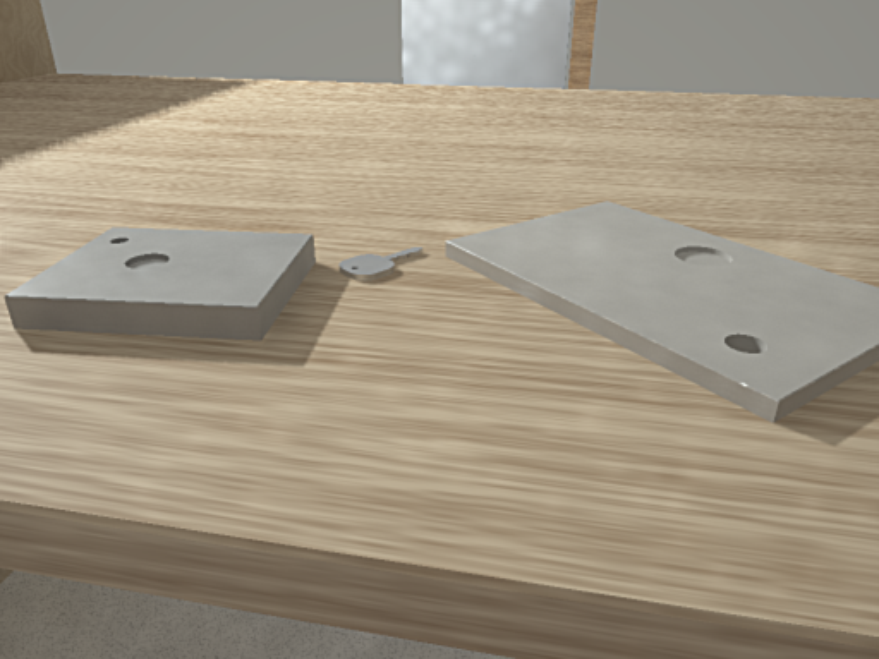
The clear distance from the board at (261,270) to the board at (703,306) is 0.073 m.
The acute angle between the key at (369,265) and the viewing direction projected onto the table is 47 deg.
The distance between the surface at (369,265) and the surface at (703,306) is 0.168 m.
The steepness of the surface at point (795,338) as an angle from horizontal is 0 deg.
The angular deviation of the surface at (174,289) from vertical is 90 deg.
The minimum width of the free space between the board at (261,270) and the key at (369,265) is 0.016 m.
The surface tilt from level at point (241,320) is 90 deg.
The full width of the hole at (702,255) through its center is 0.029 m.
